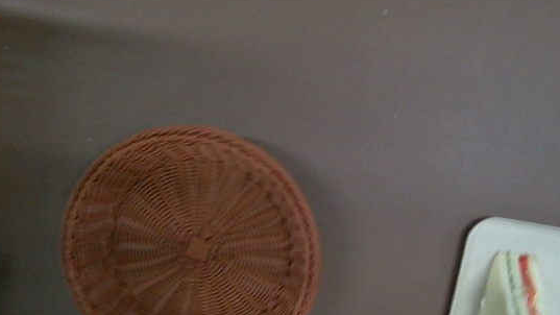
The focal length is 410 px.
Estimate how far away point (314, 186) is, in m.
0.499
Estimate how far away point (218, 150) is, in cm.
44.9
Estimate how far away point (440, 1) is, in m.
0.474
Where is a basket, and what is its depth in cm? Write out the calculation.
Pixel: (192, 250)
Edge pixels: (63, 251), (319, 251)
Apparent span = 319 − 63 = 256 px
Physical span ≈ 28.9 cm
Depth = focal length × physical span ÷ apparent span = 410 × 28.9 ÷ 256 = 46.3 cm
